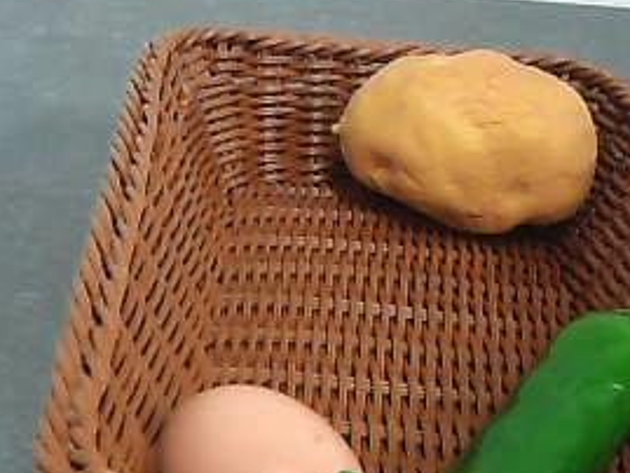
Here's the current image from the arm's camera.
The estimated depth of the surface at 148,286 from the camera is 294 mm.
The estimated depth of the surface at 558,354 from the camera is 308 mm.
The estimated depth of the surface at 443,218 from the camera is 406 mm.
